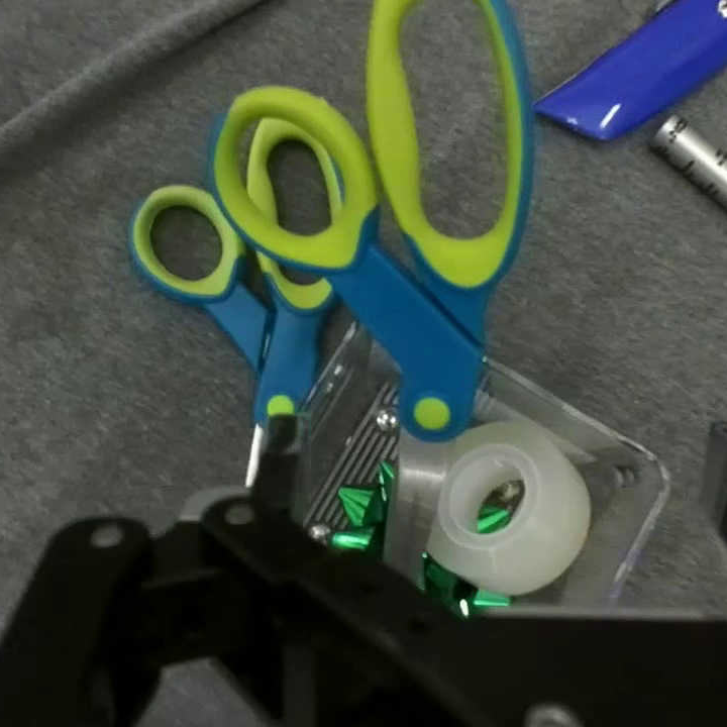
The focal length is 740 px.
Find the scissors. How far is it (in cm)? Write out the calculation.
Position in the image: (275, 331)
Edge pixels: (189, 186), (299, 406)
Span in the image = √((299 − 189)² + (406 − 186)²) = 246 px
True span ≈ 9.2 cm
Distance from the camera = focal length × true span / span in the image = 740 × 9.2 / 246 = 27.7 cm
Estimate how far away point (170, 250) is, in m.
0.29
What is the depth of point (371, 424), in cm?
28.1
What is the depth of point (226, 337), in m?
0.28
